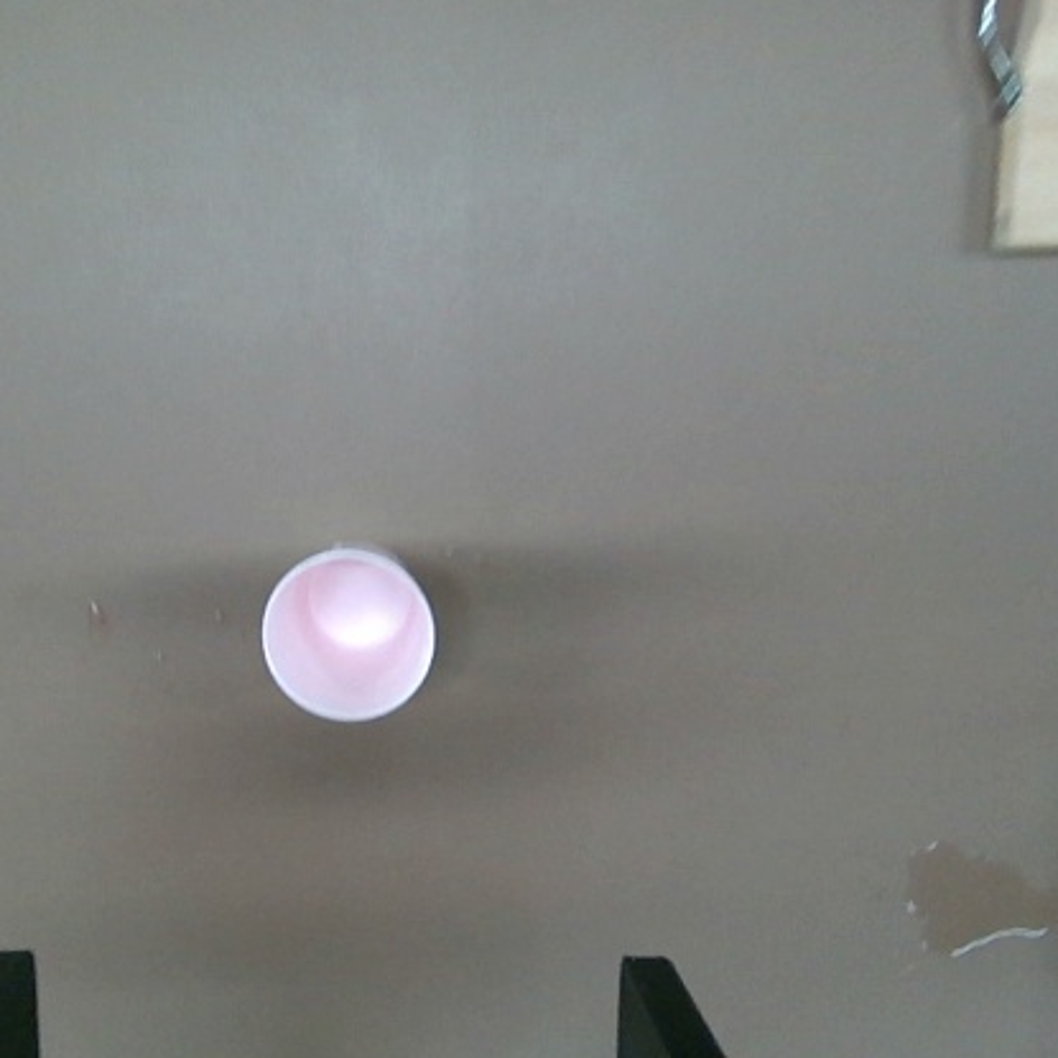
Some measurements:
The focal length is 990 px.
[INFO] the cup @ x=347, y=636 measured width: 8.5 centimetres
